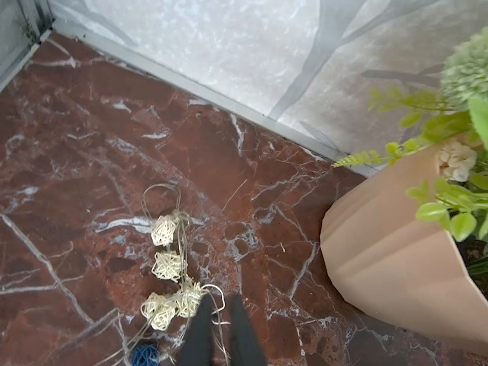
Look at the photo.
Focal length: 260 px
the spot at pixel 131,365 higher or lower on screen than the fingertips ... lower
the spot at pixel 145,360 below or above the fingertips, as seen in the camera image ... below
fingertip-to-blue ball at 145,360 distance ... 0.207m
